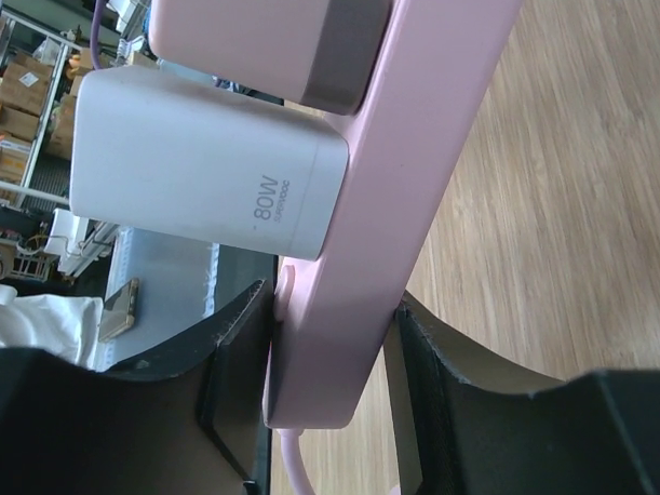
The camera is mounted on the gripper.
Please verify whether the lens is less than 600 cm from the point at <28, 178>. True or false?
True

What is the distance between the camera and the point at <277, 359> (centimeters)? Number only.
12.0

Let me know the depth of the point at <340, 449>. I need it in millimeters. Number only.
278

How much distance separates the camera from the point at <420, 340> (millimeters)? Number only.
94

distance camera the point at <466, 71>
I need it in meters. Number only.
0.087

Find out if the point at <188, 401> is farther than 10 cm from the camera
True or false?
False

